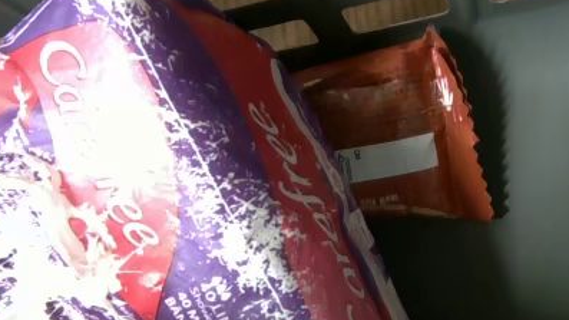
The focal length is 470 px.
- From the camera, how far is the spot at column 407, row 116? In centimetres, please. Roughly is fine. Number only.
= 12
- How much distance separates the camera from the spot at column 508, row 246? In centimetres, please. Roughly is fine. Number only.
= 12
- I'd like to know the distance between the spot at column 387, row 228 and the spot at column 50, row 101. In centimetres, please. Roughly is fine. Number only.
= 9
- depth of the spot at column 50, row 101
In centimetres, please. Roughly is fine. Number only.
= 10
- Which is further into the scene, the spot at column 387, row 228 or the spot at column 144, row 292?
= spot at column 387, row 228
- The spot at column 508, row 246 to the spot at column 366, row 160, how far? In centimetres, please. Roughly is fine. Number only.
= 4
